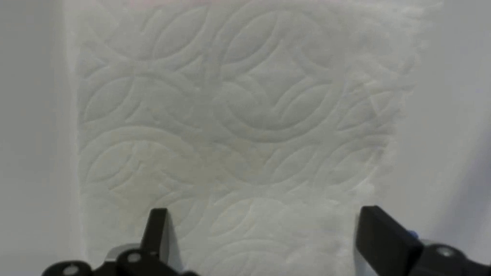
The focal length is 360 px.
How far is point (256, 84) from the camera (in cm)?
14.8
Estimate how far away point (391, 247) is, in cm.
13.4
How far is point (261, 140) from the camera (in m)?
0.156
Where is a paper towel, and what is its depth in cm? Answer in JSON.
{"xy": [240, 121], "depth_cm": 15.2}
